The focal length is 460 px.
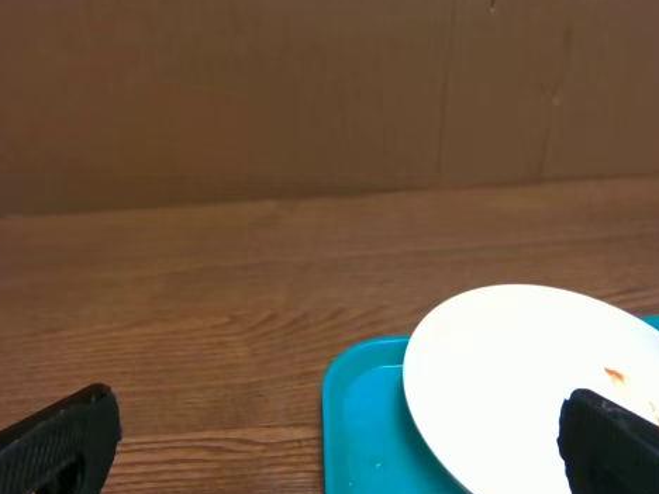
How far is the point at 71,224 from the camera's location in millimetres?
586

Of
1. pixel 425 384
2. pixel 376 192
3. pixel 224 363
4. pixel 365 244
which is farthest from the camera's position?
pixel 376 192

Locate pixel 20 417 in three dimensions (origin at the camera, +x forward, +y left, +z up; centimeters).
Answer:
(31.7, 21.3, -11.7)

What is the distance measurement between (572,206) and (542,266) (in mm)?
156

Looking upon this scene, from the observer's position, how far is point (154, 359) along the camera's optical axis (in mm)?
361

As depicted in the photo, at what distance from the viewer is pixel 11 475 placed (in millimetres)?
67

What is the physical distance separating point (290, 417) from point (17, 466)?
250mm

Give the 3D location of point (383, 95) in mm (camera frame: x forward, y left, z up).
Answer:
(559, -67, 187)

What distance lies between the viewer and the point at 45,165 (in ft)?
1.958

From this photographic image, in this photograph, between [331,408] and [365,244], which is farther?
[365,244]

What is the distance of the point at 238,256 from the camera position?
19.33 inches

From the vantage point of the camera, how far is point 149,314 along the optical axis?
0.410m

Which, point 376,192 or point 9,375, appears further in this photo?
point 376,192

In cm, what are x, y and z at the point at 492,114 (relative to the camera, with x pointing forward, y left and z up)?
(57.6, -20.7, 16.9)

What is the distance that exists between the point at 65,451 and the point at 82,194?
621 mm

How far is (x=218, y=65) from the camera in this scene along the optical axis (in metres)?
0.537

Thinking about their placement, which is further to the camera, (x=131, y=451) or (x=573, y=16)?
(x=573, y=16)

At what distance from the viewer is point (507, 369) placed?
0.312 meters

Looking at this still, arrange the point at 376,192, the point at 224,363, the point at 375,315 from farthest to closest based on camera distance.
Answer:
the point at 376,192, the point at 375,315, the point at 224,363

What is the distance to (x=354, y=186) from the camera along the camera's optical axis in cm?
62.2

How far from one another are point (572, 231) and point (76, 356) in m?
0.498

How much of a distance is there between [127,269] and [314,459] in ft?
1.005

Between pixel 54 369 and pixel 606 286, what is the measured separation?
0.472 meters
